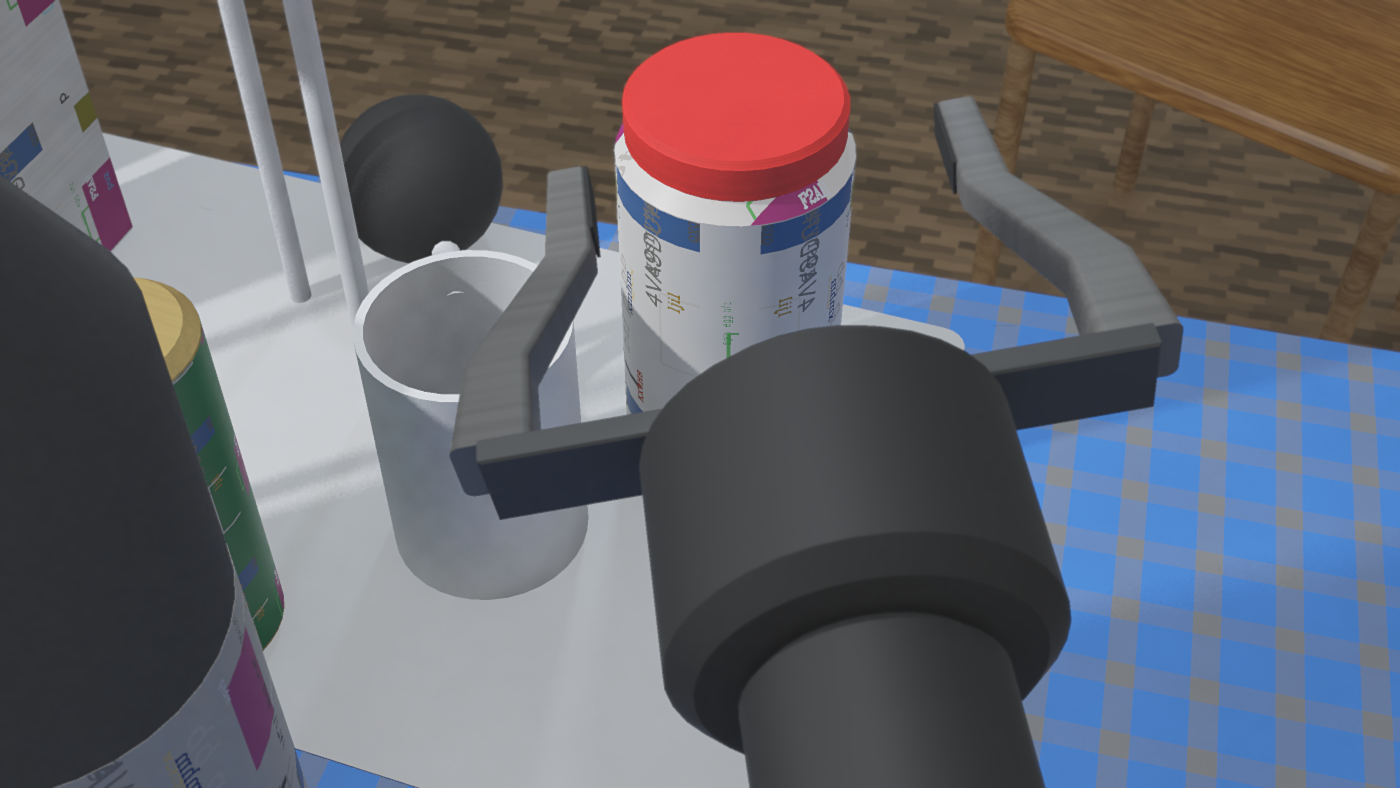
Q1. Depth reading at the ball at (420, 176) in m? Answer in JSON.
A1. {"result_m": 0.615}

Q2. Which object, the surface at (856, 241) or the jar at (728, 204), has more distance to the camera? Answer in JSON.
A2. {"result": "surface at (856, 241)"}

Q3. Estimate depth: the mug at (417, 426). (Unit: m) Answer in JSON.
A3. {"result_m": 0.487}

